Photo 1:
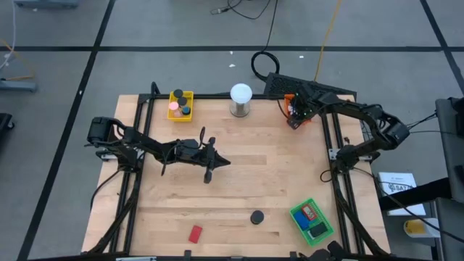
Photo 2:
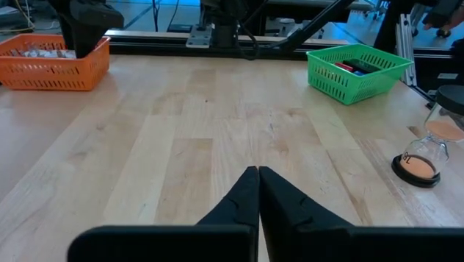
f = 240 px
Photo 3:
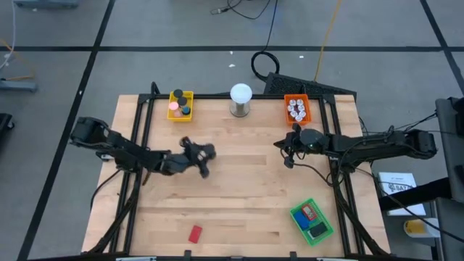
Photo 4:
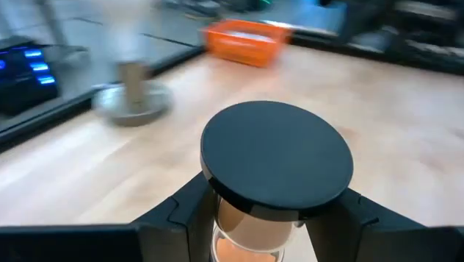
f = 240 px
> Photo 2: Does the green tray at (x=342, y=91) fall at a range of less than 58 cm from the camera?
Yes.
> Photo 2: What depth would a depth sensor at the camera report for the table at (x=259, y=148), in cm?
28.8 cm.
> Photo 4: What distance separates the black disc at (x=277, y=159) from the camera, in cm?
6.4 cm.
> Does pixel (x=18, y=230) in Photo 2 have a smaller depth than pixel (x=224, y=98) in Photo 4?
Yes.
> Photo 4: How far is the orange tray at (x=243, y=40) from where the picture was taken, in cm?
45.6 cm.
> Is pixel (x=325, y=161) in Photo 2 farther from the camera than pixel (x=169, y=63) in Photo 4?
No.
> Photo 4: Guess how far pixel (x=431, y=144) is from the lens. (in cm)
29.7 cm.
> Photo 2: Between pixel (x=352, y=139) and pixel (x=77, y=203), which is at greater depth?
Pixel (x=352, y=139).
